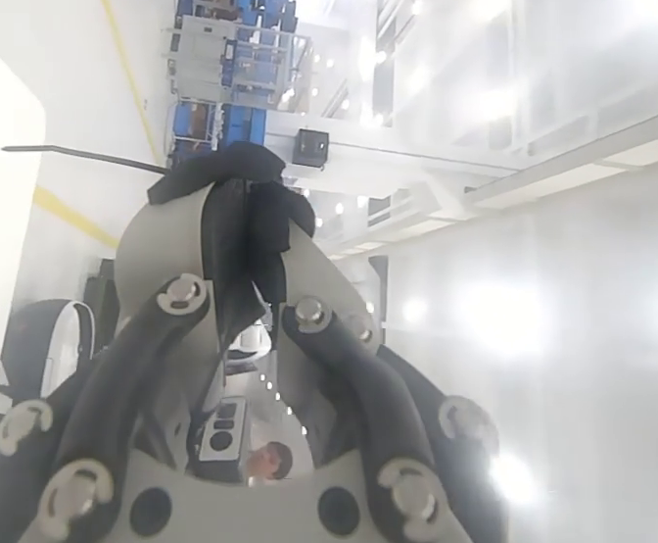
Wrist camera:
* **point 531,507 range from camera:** 7.8m
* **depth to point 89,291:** 3.2m
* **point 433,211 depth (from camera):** 8.5m
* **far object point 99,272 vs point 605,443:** point 605,443
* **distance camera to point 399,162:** 7.9m
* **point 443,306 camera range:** 9.0m
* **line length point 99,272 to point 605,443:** 6.9m
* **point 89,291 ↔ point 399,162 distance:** 6.1m
